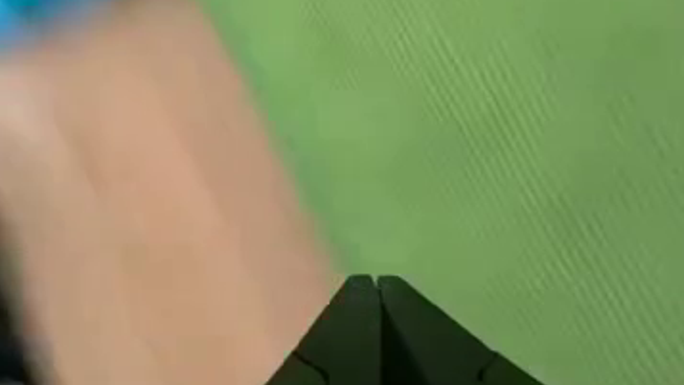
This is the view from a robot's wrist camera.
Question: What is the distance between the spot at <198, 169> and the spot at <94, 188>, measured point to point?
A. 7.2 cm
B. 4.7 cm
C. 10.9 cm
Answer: B

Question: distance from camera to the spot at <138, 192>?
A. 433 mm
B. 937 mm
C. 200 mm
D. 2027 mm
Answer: C

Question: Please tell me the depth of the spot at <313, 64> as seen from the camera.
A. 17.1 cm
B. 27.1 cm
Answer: A

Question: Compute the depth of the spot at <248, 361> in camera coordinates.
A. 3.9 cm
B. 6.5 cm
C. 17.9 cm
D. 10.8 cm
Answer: C

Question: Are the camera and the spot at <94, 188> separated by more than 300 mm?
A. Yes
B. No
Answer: B

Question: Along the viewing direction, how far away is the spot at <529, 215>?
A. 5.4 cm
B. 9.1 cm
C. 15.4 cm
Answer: C

